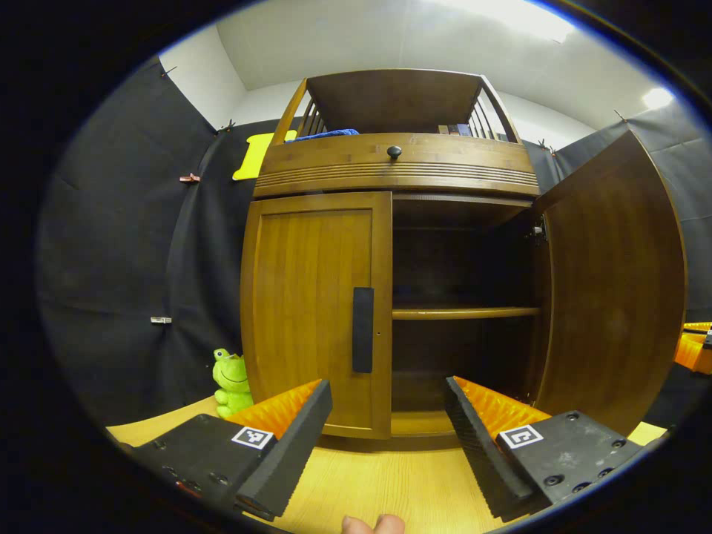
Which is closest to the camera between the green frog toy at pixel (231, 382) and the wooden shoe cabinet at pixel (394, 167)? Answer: the wooden shoe cabinet
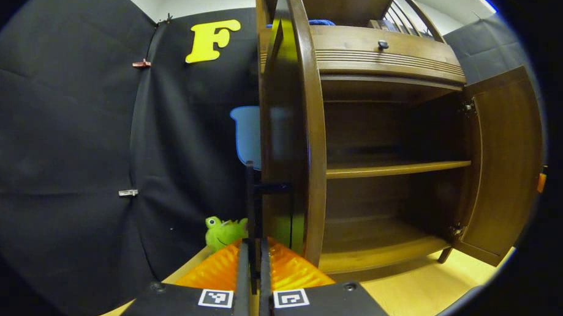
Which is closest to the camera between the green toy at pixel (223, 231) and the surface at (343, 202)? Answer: the green toy at pixel (223, 231)
